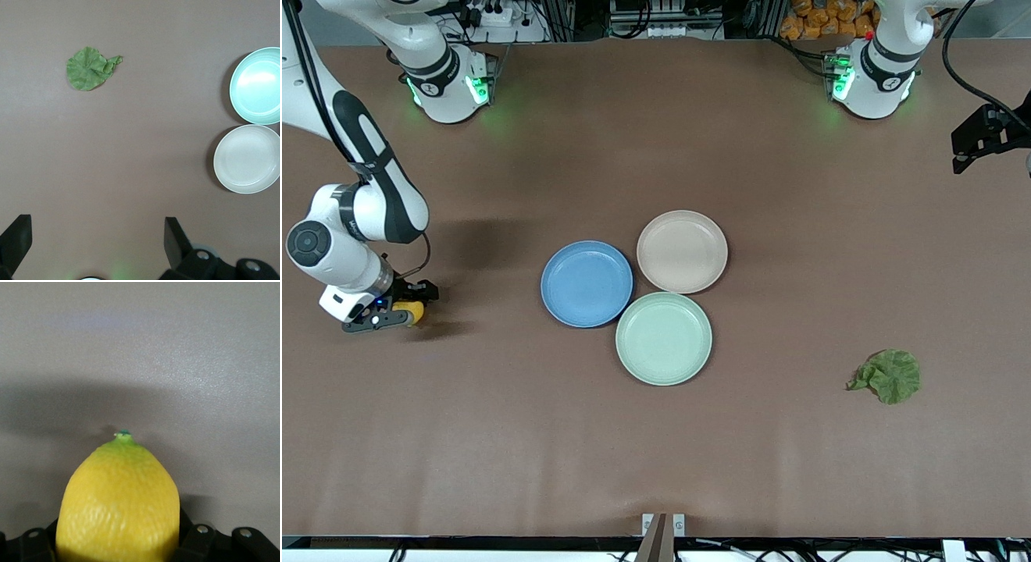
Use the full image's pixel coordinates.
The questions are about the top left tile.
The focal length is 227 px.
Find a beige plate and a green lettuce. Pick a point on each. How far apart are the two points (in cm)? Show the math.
Beige plate: pixel (250, 158), depth ≈ 63.5 cm
Green lettuce: pixel (89, 69), depth ≈ 60.3 cm
Gap across the image ≈ 51.1 cm
Depth gap = 63.5 − 60.3 = 3.2 cm
Straight-line distance = √(gap across the image² + depth gap²) = √(51.1² + 3.2²) = 51.2 cm
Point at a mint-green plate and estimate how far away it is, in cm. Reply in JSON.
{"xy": [264, 86], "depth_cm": 60.2}
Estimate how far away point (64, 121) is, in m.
0.636
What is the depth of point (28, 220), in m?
0.147
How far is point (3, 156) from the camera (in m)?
0.656
